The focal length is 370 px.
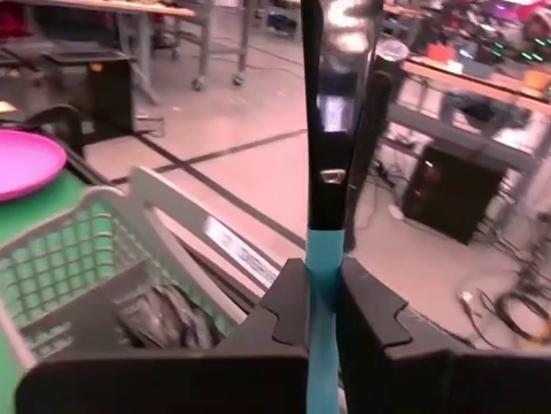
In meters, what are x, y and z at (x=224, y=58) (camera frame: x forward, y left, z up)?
(5.094, 0.699, 2.035)

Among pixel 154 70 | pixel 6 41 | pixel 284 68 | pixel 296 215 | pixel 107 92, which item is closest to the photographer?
pixel 296 215

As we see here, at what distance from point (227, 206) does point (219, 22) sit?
3730 mm

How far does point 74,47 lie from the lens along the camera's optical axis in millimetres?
2487

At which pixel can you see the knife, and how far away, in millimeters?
[331, 137], 81 millimeters

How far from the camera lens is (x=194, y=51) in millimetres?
4766

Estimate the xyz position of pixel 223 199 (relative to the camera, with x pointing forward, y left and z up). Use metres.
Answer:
(2.199, 0.307, 0.043)

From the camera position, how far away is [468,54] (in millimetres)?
2366

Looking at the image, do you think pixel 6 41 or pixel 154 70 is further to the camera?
pixel 154 70

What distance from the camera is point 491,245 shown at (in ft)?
7.49

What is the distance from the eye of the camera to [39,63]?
2308 mm

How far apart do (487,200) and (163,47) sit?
3872 mm

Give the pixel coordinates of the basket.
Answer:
[99, 276]

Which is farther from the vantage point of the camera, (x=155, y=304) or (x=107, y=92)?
(x=107, y=92)

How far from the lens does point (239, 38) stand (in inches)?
181.94

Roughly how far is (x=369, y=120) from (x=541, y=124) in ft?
4.35

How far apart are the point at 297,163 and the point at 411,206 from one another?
883 millimetres

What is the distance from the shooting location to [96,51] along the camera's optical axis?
248.0 cm

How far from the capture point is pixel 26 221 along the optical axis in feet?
1.56
